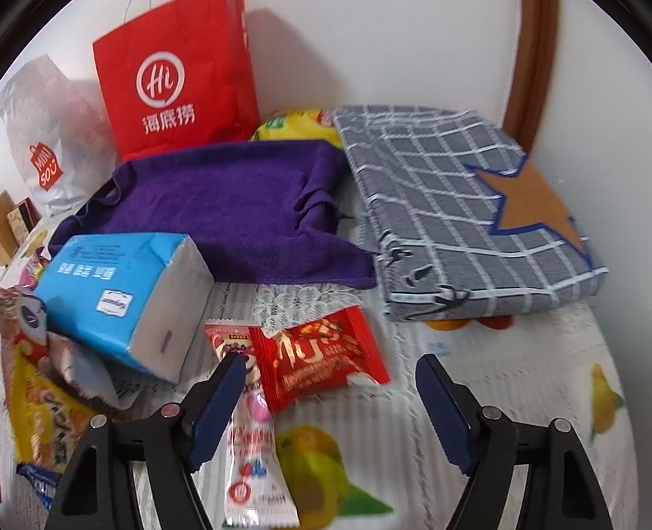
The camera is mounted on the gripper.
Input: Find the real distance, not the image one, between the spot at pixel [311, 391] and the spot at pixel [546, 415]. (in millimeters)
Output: approximately 163 millimeters
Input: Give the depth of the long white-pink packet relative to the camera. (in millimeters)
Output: approximately 100 millimeters
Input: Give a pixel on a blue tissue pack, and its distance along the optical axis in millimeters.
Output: [118, 289], 122 millimeters
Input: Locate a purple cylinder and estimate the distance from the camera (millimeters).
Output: I can't find the purple cylinder in this picture.
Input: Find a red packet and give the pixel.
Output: [319, 360]
